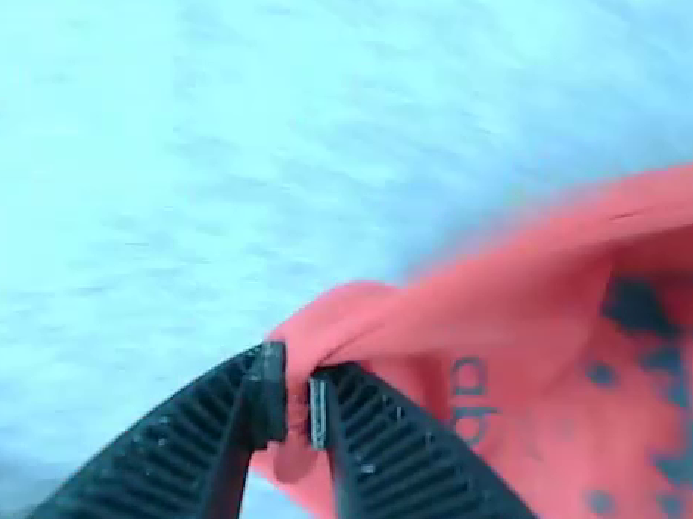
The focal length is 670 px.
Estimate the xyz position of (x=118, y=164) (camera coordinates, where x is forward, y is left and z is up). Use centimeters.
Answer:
(23.1, 8.0, 3.3)

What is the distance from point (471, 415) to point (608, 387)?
0.171 ft

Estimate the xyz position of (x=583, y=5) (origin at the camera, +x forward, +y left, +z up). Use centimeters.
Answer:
(24.3, -8.6, 9.2)

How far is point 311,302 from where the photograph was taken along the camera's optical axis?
9.21 inches

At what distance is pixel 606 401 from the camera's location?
23.3 cm

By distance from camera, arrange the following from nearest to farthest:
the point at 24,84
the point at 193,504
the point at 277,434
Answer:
the point at 193,504, the point at 277,434, the point at 24,84

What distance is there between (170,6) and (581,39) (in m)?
0.148

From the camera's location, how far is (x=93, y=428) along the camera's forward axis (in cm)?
23.2

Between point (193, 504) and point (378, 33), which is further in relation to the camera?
point (378, 33)

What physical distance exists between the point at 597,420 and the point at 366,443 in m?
0.158

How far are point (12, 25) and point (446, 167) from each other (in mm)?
161

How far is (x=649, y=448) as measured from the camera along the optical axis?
23.4 centimetres

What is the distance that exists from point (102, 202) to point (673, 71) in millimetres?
210

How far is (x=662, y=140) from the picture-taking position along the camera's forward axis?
0.246 m

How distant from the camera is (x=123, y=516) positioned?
0.273ft

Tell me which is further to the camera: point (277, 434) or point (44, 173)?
point (44, 173)

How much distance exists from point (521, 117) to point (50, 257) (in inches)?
6.81

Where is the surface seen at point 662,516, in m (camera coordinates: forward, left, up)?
(0.232, -0.105, -0.085)

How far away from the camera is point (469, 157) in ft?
0.789

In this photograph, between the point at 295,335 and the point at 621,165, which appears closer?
the point at 295,335

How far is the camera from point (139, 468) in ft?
0.302

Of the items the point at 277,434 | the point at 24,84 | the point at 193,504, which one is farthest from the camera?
the point at 24,84

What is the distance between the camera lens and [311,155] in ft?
0.774
